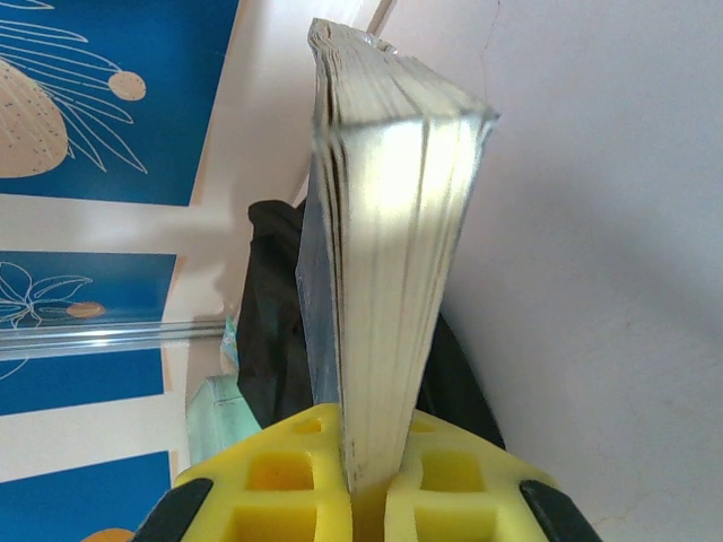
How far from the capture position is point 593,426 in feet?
0.814

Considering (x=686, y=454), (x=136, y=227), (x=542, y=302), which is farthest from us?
(x=136, y=227)

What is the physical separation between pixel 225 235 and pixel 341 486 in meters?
0.693

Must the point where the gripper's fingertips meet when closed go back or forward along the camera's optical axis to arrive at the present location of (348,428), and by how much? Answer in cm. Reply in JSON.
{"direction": "back", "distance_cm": 3.3}

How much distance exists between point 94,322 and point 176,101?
553 millimetres

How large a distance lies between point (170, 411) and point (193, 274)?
292 millimetres

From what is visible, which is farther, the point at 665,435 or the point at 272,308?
the point at 272,308

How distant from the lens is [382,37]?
440 millimetres

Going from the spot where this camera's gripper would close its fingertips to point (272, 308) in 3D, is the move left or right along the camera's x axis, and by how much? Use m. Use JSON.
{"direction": "left", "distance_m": 0.089}

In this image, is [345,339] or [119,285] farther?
[119,285]

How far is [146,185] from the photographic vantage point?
58.1 centimetres

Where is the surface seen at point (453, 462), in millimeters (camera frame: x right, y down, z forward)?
(15, 31, 72)

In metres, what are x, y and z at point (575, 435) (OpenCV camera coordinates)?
(0.127, 0.096, 0.258)

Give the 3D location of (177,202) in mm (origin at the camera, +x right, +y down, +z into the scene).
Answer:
(-256, -96, 624)

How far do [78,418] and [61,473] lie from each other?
0.092 metres

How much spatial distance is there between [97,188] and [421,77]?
61.4 cm

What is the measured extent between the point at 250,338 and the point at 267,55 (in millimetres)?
312

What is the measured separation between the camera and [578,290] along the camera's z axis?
0.841ft

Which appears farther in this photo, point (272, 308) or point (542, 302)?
point (272, 308)

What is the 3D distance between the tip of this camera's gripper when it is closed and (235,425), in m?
0.642

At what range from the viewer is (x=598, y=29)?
24.6 cm

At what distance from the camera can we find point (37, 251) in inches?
24.90

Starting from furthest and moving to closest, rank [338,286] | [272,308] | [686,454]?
[272,308] → [686,454] → [338,286]

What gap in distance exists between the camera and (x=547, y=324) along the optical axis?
27.5cm

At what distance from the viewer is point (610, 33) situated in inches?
9.46

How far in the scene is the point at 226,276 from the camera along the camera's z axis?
82.3 centimetres

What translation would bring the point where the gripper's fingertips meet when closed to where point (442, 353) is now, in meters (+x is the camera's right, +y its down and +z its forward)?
(0.052, 0.020, 0.194)
